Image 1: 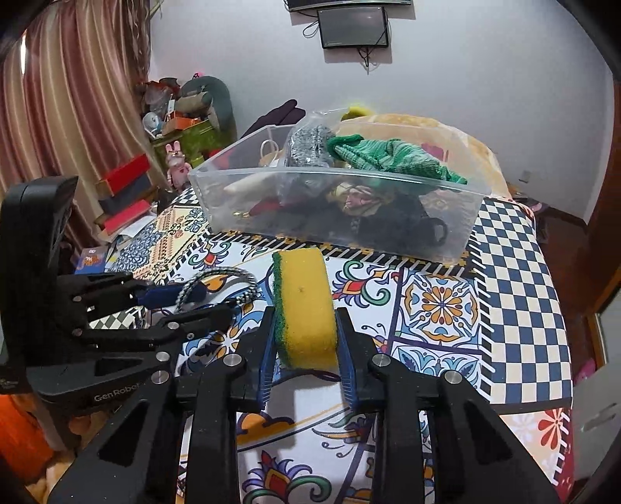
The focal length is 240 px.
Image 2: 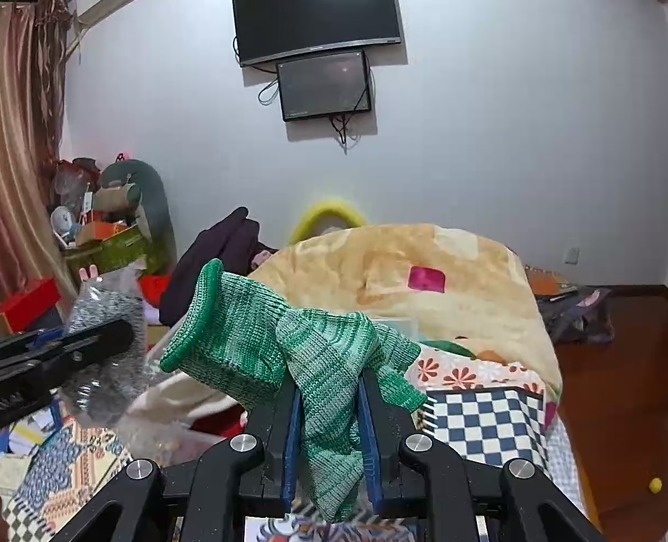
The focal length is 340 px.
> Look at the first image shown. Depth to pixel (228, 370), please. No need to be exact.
0.07 m or so.
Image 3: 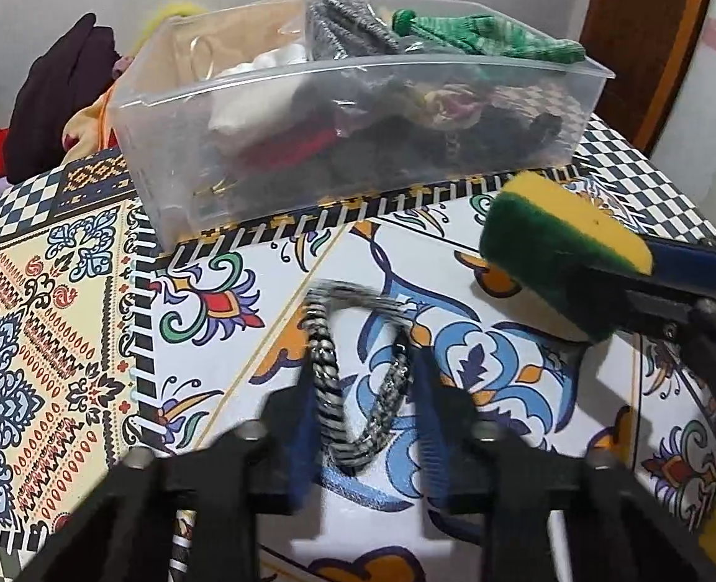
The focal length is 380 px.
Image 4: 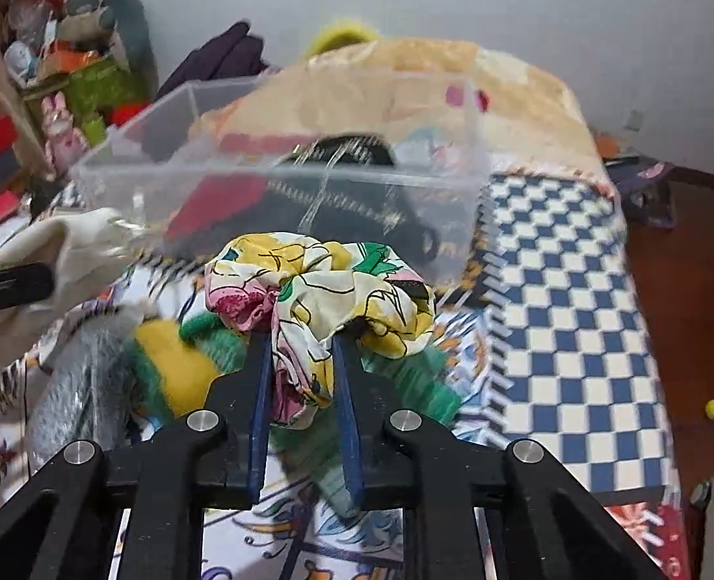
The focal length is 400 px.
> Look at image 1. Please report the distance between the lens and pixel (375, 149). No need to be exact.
Close to 0.19 m.
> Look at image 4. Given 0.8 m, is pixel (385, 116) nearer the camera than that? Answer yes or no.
yes
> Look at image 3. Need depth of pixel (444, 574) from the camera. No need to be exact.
I'd say 0.09 m.
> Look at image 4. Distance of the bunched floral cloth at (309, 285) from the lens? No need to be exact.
The depth is 0.13 m.
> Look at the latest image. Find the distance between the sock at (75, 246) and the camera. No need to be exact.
Roughly 0.15 m.
